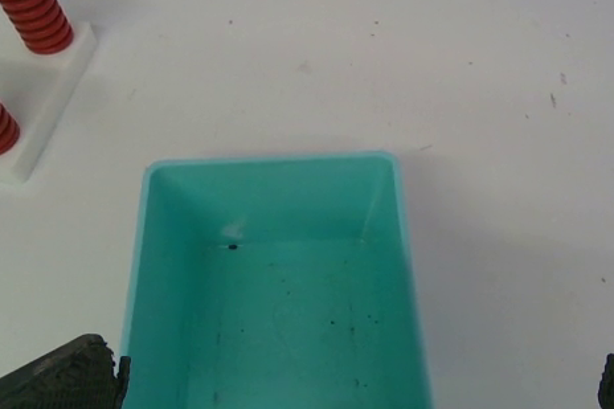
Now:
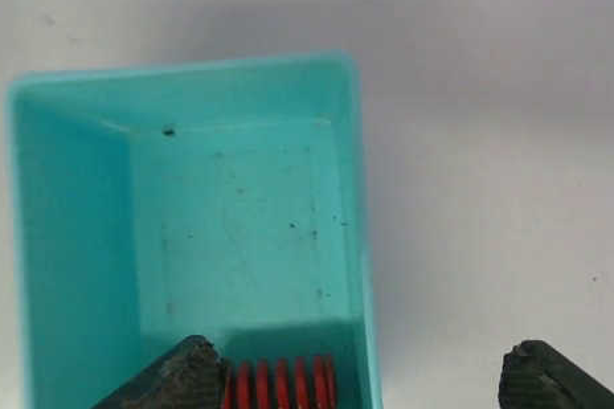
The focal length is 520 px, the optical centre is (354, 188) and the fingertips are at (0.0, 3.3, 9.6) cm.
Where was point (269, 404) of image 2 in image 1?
out of view
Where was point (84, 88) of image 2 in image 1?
[198, 176]
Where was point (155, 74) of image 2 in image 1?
[241, 163]
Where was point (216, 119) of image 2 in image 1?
[272, 234]
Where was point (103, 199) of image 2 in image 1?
[179, 287]
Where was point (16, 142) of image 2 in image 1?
[147, 206]
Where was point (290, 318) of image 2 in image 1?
[330, 407]
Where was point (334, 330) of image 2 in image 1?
out of view
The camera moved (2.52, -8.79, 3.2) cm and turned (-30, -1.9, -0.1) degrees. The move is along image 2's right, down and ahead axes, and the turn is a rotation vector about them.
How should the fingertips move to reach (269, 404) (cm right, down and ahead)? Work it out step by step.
Same point in image 1: out of view, so can't triangulate
Estimated depth ≈ 19.7 cm
Right of the camera = (x − centre x) × depth / focal length = (269 − 354) × 19.7 / 520 = -3.2 cm
Down from the camera = (y − centre y) × depth / focal length = (404 − 188) × 19.7 / 520 = 8.2 cm
Offset = (right, down, depth) − fingertips = (-3.2, 8.2, 19.7) − (0.0, 3.3, 9.6) = (-3.2, 4.9, 10.1) cm
Would the fingertips close on that exact spot? no
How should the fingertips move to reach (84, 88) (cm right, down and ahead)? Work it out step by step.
Same point in image 1: (198, 176)
Lens distortion: small
Without the rotation = (198, 176) rotated by (30, 1.9, 0.1) degrees = (193, -127)
Disparity in y = -127 − 88 = -215 px
Pixels from centre = -127 − 188 = -315 px
Depth = (focal length × move down − pixels from centre × move ahead) / disparity = (520 × (-8.79) − (-315) × 3.2) / (-215) = (-4570.8 − (-1008)) / (-215) = -3562.8 / (-215) = 16.6 cm
Right of the camera = (x − centre x) × depth / focal length = (84 − 354) × 16.6 / 520 = -8.6 cm
Down from the camera = (y − centre y) × depth / focal length = (88 − 188) × 16.6 / 520 = -3.2 cm
Offset = (right, down, depth) − fingertips = (-8.6, -3.2, 16.6) − (0.0, 3.3, 9.6) = (-8.6, -6.5, 7.0) cm
Would the fingertips close on that exact spot? no
